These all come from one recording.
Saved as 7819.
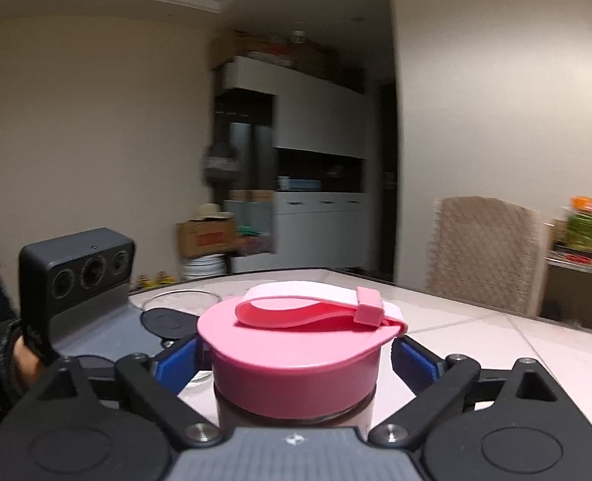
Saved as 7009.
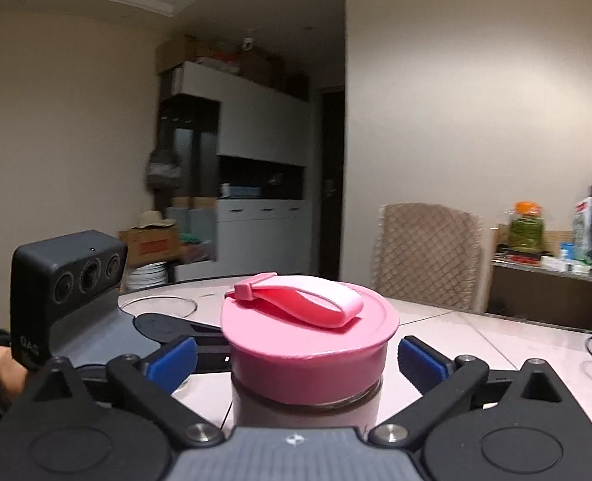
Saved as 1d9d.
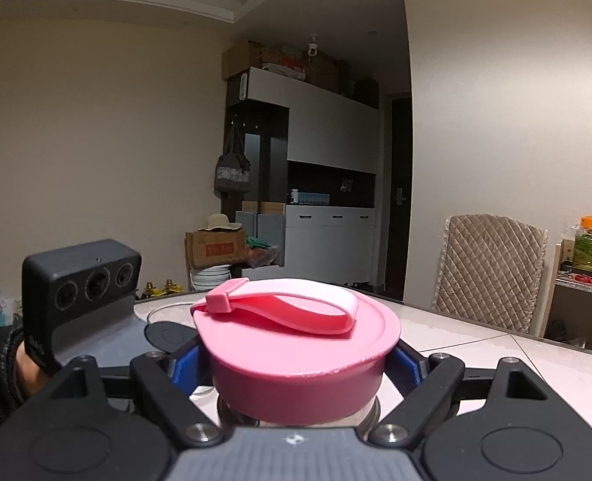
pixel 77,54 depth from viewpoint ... 5.3 feet.
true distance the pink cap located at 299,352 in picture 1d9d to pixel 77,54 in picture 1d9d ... 8.4 feet.
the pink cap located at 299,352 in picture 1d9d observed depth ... 0.3 feet.
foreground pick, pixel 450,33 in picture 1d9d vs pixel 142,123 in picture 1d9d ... Pixel 450,33 in picture 1d9d.
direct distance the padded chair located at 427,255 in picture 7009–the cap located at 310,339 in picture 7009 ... 3.8 feet.
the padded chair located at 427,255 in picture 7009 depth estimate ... 3.8 feet.
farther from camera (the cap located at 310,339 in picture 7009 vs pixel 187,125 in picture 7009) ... Pixel 187,125 in picture 7009.
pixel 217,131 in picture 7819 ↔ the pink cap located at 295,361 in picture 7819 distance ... 8.3 feet.
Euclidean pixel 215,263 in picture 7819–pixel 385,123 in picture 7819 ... 7.1 feet.
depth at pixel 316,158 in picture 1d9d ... 8.5 feet.
